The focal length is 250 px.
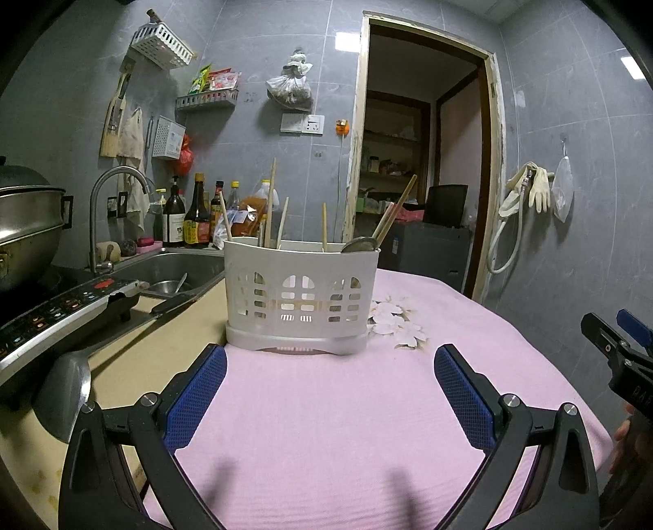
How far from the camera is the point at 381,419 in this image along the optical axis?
19.1cm

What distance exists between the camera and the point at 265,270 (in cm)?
26.0

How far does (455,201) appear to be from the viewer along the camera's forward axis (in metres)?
1.44

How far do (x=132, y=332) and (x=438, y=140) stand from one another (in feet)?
7.88

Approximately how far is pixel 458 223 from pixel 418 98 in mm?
1421

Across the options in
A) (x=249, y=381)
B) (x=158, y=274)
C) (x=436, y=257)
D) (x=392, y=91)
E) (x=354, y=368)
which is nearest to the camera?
(x=249, y=381)

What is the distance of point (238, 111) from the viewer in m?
0.84

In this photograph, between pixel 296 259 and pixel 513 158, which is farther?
pixel 513 158

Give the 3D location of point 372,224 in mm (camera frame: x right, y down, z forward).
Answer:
(405, -459, 2247)

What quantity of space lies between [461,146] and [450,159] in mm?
195

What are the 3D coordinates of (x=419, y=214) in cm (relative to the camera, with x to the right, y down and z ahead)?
(74.0, -48.5, 188.4)

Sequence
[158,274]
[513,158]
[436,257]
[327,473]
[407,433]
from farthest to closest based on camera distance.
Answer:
[436,257] > [513,158] > [158,274] > [407,433] > [327,473]

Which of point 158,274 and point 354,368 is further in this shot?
point 158,274

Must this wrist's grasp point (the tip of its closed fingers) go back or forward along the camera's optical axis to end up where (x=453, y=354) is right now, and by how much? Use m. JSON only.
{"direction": "back", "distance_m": 0.035}

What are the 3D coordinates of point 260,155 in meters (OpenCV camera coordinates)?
(-0.268, -0.477, 0.900)

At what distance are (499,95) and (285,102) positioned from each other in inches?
42.45

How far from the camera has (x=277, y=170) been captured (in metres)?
0.92

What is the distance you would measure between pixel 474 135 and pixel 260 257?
175.4 cm

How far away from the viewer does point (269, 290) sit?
0.27 m

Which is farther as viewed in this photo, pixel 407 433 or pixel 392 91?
pixel 392 91

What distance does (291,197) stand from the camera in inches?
37.49

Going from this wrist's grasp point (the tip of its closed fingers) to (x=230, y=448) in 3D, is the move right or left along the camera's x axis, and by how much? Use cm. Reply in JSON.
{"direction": "left", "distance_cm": 7.1}

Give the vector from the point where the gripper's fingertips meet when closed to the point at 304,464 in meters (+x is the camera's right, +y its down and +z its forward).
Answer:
(-0.016, 0.099, 0.008)

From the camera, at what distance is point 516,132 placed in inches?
33.26

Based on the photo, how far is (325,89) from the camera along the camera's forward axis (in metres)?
0.83

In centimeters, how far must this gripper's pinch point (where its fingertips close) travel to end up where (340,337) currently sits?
17.0

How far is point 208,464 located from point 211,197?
100.4 centimetres
